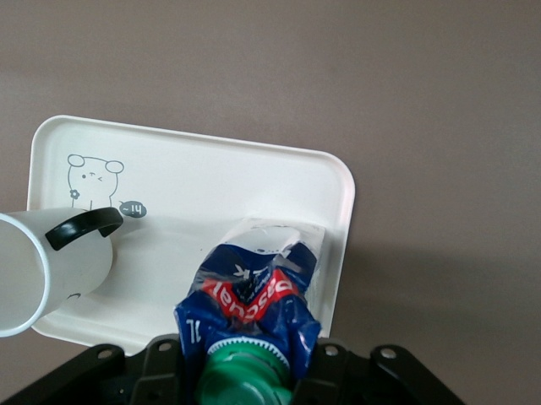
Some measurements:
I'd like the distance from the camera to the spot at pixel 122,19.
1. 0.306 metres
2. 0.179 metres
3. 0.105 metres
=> 1
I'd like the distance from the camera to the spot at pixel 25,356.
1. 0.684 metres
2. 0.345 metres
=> 2
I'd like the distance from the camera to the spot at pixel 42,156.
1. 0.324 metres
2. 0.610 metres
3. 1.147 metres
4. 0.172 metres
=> 1
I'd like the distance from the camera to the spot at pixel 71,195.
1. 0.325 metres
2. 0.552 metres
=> 1
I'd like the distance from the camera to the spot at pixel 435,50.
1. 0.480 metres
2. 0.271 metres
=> 2
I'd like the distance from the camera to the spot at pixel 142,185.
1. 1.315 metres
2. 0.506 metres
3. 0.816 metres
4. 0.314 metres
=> 4
